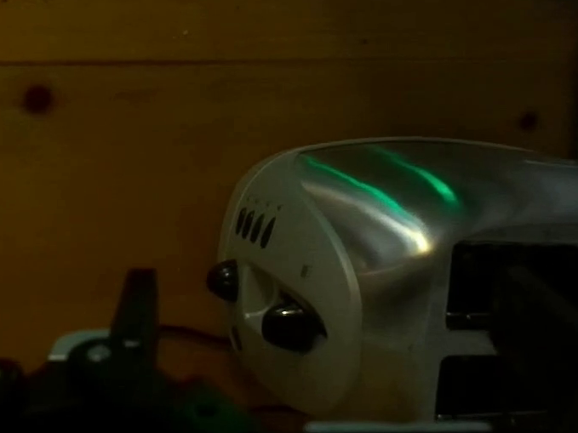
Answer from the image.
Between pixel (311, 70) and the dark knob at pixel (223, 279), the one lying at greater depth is pixel (311, 70).
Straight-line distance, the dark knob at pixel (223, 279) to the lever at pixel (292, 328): 0.087 metres.
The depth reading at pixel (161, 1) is 0.383 metres.
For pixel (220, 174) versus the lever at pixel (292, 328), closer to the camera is the lever at pixel (292, 328).
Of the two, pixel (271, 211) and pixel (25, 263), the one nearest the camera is pixel (271, 211).
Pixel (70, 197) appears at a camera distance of 0.386 metres.
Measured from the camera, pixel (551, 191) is 0.307 metres away.
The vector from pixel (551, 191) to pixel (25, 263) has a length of 0.303 metres.
